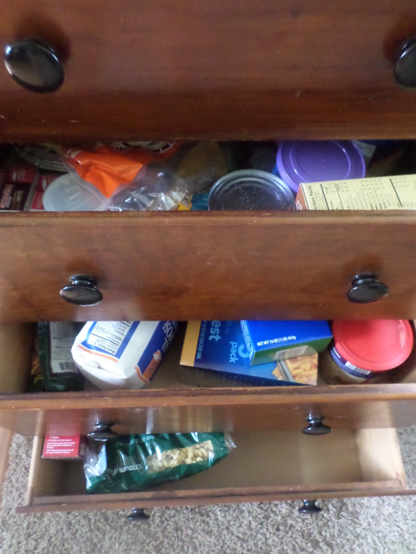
Lengthwise, the purple plastic lid at (318, 161) comes in at around 13.2 centimeters.
The estimated depth of the purple plastic lid at (318, 161) from the camera is 91.3 centimeters.
Taking its longest dimension, the blue and white package at (235, 357) measures about 23.5 centimeters.
Judging from the image, the bag of pasta noodles at (150, 459) is about 27.6 centimeters long.
